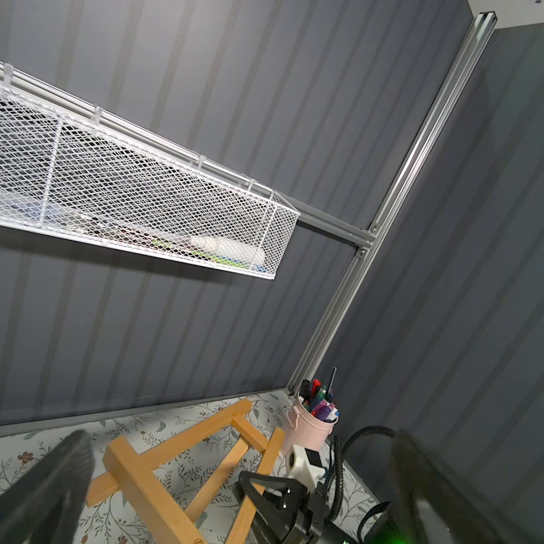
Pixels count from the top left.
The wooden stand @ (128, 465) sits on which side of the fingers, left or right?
left
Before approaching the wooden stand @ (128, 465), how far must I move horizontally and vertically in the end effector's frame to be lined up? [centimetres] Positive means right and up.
-11.7, -23.0
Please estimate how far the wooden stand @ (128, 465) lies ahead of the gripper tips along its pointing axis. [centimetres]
14.0
